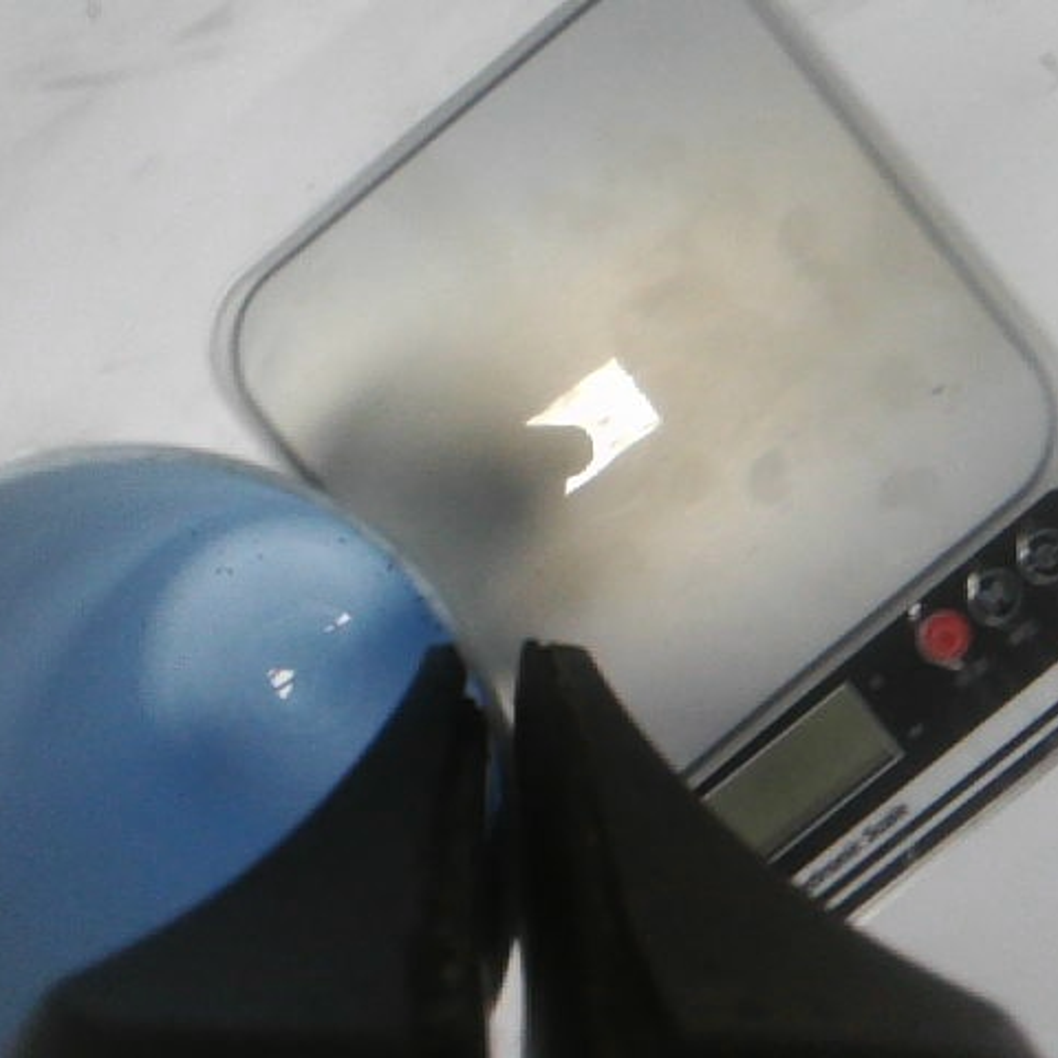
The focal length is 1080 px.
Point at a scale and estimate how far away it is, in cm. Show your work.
Position in the image: (644, 351)
Endpoints: (439, 113), (994, 796)
Apparent span = √((994 - 439)² + (796 - 113)²) = 880 px
Physical span ≈ 19.5 cm
Depth = focal length · physical span / apparent span = 1080 · 19.5 / 880 = 23.9 cm
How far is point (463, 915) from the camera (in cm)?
7.0
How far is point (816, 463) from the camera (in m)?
0.228
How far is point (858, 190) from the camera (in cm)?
22.8
